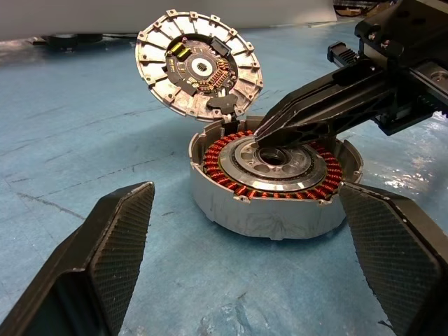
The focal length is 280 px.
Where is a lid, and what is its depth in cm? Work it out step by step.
Location: (197, 64)
Endpoints: (150, 25), (248, 107)
Apparent span = sqrt((248 - 150)**2 + (107 - 25)**2) = 128 px
True span ~ 8.4 cm
Depth = focal length * true span / apparent span = 280 * 8.4 / 128 = 18.4 cm
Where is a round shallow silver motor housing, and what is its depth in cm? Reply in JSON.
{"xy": [274, 218], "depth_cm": 12.0}
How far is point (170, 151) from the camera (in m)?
0.203
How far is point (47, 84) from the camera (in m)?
0.316
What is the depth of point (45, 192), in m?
0.159
